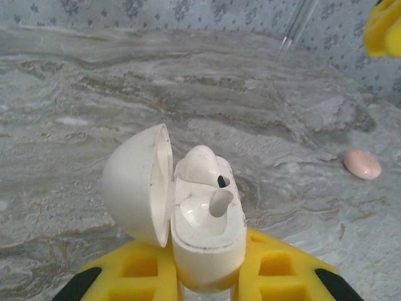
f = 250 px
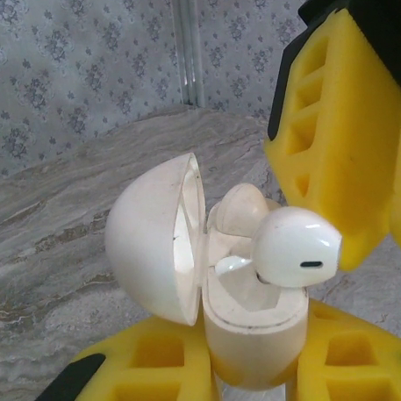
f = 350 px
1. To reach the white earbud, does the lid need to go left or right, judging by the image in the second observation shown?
right
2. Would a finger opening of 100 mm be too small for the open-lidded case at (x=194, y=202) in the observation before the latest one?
no
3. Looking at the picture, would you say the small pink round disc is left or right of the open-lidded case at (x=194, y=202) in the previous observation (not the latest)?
right
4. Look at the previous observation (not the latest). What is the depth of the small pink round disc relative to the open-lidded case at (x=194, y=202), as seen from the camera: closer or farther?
farther
